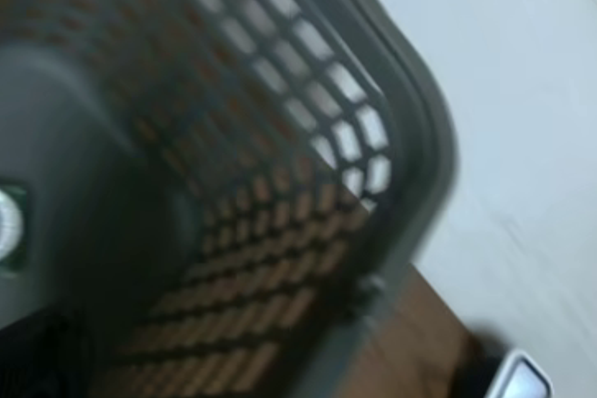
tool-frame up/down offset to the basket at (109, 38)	4.0 centimetres down
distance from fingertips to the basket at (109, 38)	38.5 centimetres
